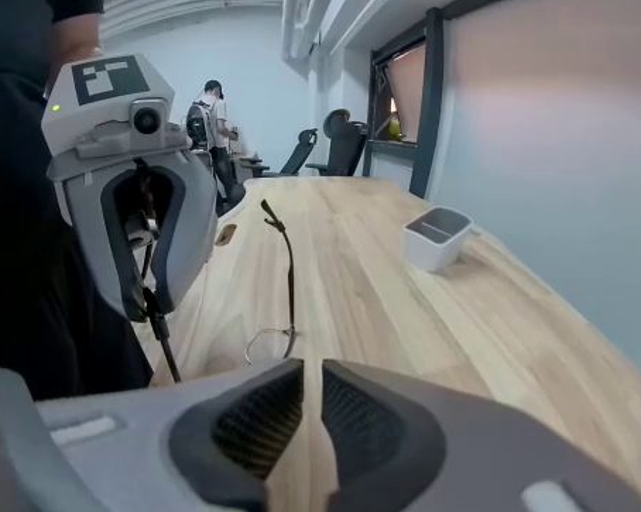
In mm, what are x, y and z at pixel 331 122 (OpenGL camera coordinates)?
(64, 753, -1076)

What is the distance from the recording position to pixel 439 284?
0.349 metres

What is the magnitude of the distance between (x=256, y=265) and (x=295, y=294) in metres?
0.106

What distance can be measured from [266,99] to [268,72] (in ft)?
1.148

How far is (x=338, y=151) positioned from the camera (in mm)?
1155

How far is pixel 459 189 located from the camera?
3.366 feet

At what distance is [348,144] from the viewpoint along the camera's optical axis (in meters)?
1.193

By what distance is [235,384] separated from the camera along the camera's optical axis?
77 millimetres

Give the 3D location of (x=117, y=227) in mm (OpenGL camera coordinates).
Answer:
(-111, 15, -89)

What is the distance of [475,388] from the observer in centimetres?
18.8

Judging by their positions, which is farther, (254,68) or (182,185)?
(254,68)

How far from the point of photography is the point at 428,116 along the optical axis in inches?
40.67

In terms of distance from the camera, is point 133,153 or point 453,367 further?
point 453,367

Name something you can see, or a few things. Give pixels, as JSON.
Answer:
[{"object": "glasses", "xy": [291, 291]}]

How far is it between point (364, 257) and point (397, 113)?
6.082ft

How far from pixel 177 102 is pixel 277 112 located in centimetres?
135.2

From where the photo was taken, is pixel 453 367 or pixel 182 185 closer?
pixel 182 185

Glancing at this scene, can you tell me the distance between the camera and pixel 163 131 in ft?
0.363
